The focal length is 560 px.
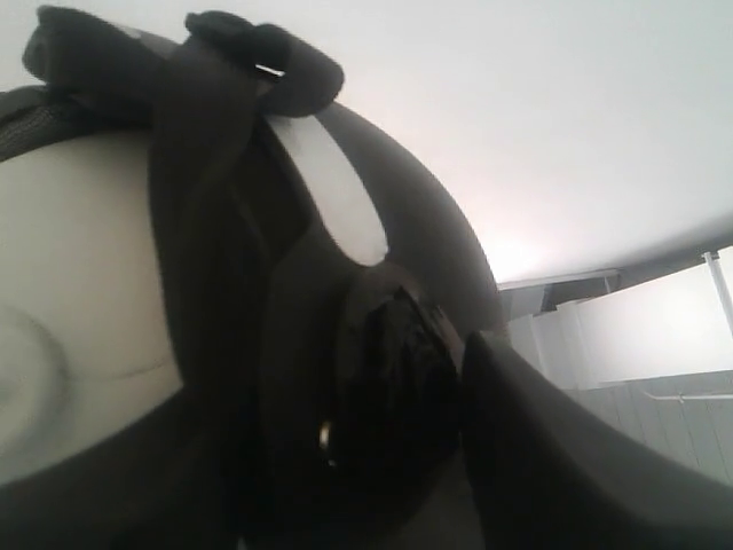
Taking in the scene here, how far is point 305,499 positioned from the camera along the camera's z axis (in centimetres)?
9.3

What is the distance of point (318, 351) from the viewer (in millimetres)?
100

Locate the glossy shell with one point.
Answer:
(391, 391)

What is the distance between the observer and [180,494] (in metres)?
0.058

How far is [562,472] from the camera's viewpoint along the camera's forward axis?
2.62 inches

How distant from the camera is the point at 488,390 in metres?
0.091
